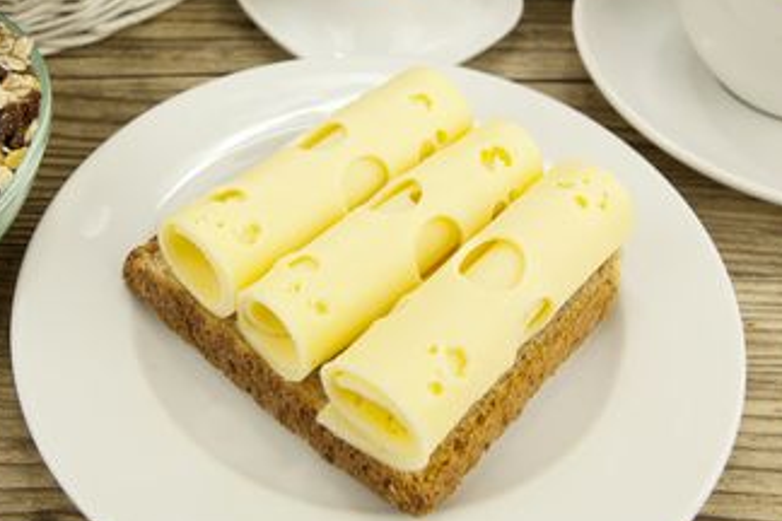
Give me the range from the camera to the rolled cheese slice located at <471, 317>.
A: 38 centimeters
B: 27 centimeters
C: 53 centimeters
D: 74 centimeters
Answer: A
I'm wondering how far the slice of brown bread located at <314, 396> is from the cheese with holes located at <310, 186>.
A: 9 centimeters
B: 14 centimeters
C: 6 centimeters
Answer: C
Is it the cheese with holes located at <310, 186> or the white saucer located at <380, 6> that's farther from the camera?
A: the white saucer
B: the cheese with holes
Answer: A
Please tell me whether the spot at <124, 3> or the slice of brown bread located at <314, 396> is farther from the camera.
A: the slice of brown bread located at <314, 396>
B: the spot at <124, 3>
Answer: B
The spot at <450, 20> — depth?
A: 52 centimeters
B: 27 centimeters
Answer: A
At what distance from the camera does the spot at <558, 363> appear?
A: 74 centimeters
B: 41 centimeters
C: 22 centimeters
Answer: B
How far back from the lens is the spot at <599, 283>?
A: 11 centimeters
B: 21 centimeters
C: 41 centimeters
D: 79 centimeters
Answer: C
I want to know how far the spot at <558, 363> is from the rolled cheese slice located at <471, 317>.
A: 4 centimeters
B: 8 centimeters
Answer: A
